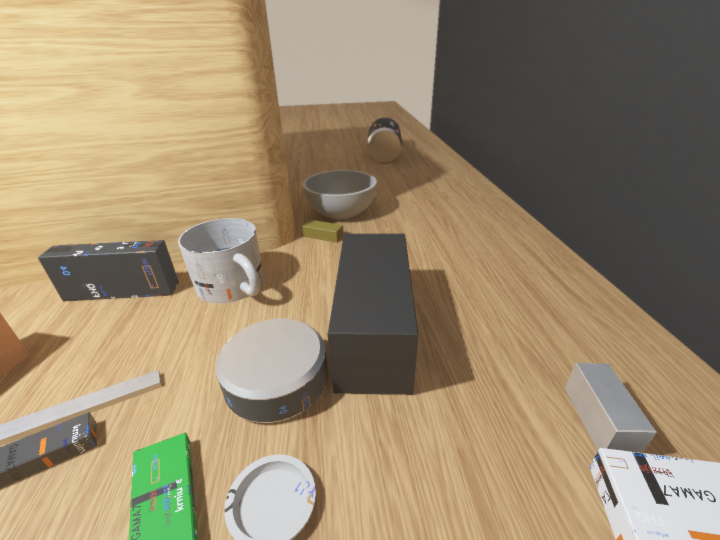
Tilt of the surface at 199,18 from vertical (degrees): 0 deg
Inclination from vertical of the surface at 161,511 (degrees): 90 deg
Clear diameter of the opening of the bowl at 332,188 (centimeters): 10.1 cm
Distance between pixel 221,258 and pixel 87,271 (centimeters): 15.0 cm
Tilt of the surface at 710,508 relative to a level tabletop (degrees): 0 deg
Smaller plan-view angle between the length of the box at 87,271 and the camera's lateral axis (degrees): 4 deg
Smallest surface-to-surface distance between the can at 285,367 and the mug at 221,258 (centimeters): 5.3 cm
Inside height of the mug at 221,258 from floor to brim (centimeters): 6.1 cm
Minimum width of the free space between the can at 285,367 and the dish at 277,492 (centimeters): 2.8 cm
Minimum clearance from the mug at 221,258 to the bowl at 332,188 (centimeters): 12.8 cm
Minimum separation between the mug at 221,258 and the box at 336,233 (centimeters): 9.2 cm
